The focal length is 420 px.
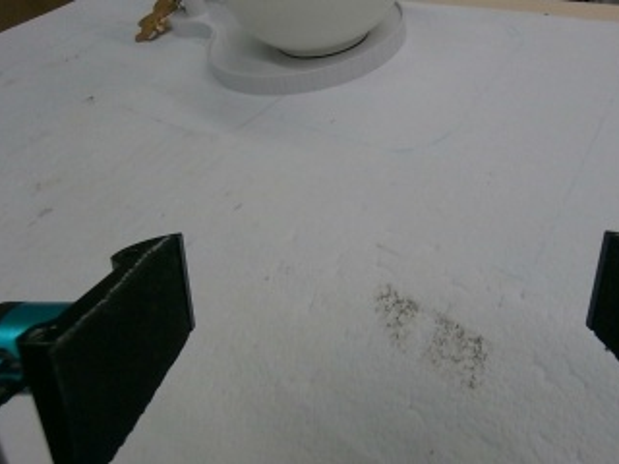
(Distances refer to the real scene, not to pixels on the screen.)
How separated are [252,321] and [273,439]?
0.050 m

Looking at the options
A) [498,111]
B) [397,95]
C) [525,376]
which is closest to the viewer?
[525,376]

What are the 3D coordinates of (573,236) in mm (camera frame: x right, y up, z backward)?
(116, -2, -176)

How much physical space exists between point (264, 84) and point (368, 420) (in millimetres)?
246

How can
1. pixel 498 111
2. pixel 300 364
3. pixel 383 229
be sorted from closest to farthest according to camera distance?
pixel 300 364 → pixel 383 229 → pixel 498 111

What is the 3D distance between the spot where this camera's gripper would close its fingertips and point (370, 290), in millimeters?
72

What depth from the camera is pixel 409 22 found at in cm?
35.2

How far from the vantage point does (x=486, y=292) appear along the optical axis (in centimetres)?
16.7

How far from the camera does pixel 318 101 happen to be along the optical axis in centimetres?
29.3

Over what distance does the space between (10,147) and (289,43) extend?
22.7 centimetres

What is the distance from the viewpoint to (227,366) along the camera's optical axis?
0.170 m

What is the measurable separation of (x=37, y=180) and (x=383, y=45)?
10.22 inches

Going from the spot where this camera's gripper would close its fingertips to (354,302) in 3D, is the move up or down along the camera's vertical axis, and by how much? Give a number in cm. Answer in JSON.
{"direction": "down", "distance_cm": 2.4}

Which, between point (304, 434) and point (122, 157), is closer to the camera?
point (304, 434)

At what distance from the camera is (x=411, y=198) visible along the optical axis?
0.694 feet

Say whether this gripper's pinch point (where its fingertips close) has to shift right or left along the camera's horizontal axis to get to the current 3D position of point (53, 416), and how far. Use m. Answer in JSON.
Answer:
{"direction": "left", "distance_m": 0.052}

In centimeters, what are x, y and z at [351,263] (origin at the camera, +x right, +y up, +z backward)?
(1.9, -1.5, -19.2)

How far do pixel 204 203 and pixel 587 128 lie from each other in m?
0.217

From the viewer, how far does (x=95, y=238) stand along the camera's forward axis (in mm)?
241

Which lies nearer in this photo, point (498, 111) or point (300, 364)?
point (300, 364)

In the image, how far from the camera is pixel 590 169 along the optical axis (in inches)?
7.84

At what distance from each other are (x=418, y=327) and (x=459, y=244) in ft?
0.153

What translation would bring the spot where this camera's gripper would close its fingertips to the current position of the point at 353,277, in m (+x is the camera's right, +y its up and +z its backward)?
(0.001, -0.014, -0.075)

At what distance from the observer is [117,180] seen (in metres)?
0.275

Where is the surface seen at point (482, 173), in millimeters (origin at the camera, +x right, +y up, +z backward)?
(91, 31, -213)

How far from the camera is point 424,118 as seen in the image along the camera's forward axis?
10.02 inches

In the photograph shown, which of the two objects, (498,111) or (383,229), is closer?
(383,229)
